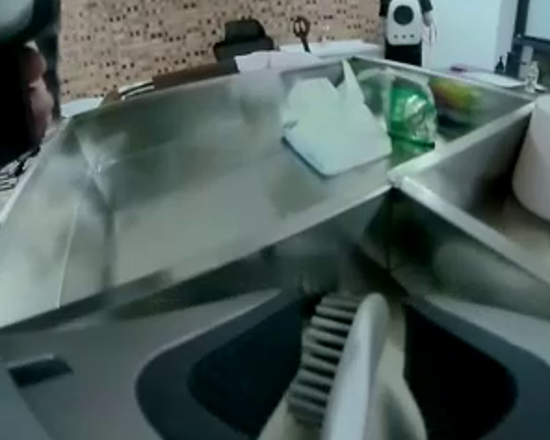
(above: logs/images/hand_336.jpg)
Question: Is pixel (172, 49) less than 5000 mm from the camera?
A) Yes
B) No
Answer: A

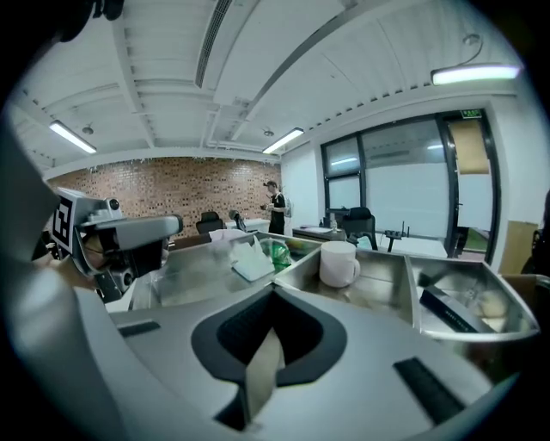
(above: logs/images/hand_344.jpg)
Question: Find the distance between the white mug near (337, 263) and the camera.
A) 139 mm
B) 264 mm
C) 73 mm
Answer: B

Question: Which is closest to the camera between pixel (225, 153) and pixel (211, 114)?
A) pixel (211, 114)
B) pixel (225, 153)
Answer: A

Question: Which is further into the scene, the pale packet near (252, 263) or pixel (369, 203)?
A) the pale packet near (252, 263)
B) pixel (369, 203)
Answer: B

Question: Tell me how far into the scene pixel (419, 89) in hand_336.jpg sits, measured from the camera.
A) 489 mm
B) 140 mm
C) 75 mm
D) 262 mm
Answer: D

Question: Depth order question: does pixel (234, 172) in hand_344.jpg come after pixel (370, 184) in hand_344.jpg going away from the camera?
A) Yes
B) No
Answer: A

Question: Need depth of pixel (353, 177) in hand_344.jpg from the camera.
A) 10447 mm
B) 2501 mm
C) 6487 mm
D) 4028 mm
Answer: B

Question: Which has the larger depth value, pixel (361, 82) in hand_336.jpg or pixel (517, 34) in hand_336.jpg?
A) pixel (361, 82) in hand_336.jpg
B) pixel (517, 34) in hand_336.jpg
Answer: B

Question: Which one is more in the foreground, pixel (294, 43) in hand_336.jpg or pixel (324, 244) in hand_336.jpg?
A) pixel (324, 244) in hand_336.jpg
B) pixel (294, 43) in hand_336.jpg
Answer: A

